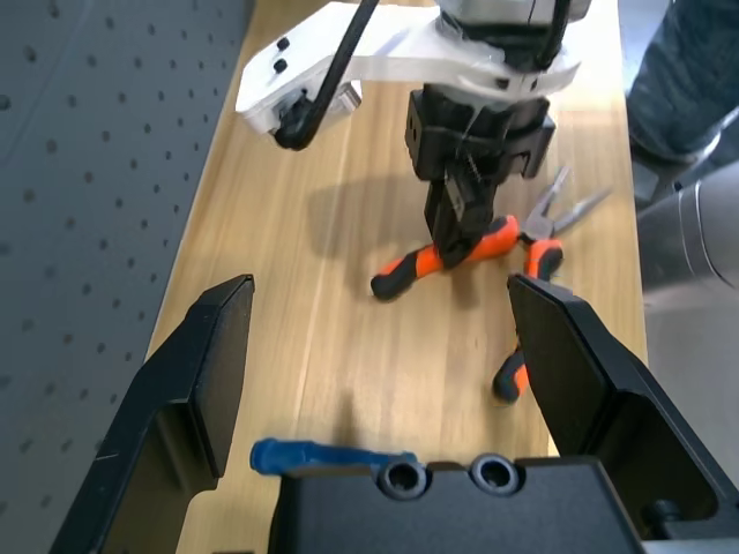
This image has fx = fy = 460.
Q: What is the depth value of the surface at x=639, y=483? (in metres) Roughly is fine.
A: Around 0.08 metres.
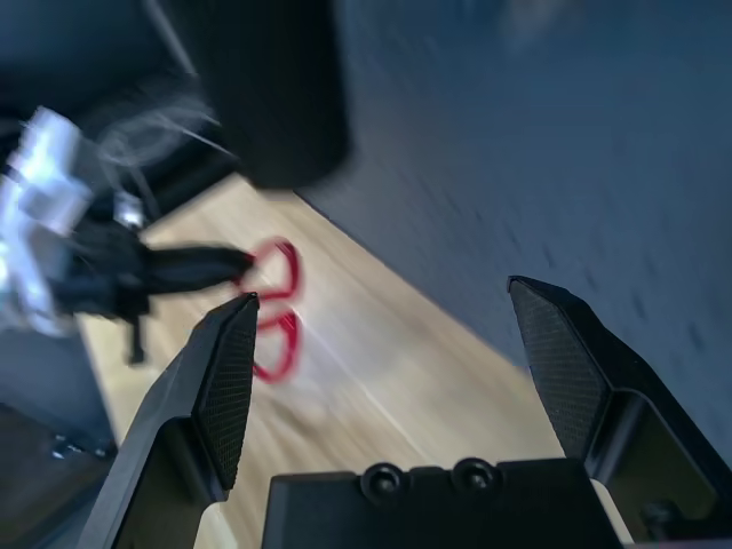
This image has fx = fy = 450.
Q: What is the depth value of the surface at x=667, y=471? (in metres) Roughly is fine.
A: Around 0.07 metres.
